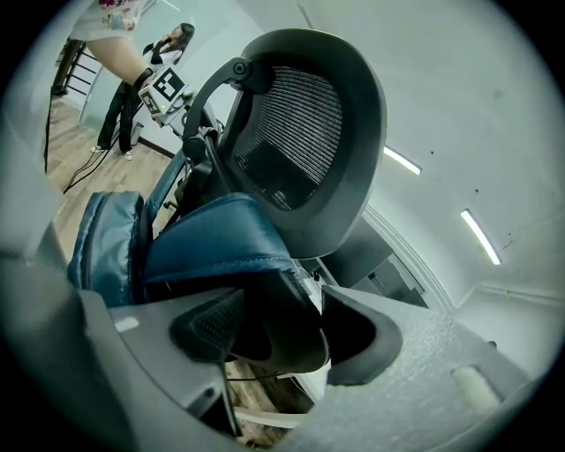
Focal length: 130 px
Checking: how far is pixel (383, 244) from my camera right now? [inches] Just the number.
20.4

Quick one: depth of pixel (365, 269)? [inches] Just the number.
20.3

Between pixel (353, 275) and pixel (365, 269), how far is it? [inches] Just the number.
2.3

What's the distance to pixel (353, 275) from the camera position? [inches] Just the number.
20.9

How far is pixel (361, 268) from me, looking through this camera? [inches] Just the number.
20.7

how far is pixel (361, 268) from pixel (383, 244) in real life
[inches] Just the number.
5.9

